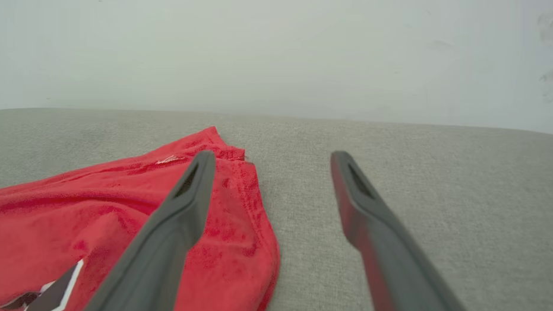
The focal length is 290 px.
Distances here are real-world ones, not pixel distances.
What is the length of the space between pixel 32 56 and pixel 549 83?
111.4cm

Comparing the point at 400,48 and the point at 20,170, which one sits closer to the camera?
the point at 20,170

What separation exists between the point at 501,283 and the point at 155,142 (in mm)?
390

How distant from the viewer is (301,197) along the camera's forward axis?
289 millimetres

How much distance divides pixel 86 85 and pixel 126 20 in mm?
222

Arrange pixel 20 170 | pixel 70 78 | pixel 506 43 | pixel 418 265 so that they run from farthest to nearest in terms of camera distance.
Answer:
pixel 70 78 → pixel 506 43 → pixel 20 170 → pixel 418 265

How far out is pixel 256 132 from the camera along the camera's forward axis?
1.323ft

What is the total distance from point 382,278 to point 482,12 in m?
0.576

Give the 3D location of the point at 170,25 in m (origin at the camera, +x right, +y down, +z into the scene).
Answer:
(-0.215, -0.264, 0.569)

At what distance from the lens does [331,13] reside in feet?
1.669

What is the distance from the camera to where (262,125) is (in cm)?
42.4

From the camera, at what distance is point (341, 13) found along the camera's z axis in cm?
50.6

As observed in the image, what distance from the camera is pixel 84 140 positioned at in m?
0.400

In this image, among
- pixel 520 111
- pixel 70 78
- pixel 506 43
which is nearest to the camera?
pixel 506 43

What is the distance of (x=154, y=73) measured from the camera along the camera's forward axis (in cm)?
63.9

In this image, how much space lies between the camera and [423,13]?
0.485 meters

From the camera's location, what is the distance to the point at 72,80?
69.1cm

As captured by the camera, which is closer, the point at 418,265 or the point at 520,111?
the point at 418,265

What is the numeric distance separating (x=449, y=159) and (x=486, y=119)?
12.82 inches

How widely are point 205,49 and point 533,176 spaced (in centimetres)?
56.2

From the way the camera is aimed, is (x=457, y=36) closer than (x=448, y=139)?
No

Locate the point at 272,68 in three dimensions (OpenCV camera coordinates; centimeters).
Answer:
(-0.9, -17.9, 58.6)

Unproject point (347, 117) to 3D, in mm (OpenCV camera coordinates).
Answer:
(152, -82, 622)
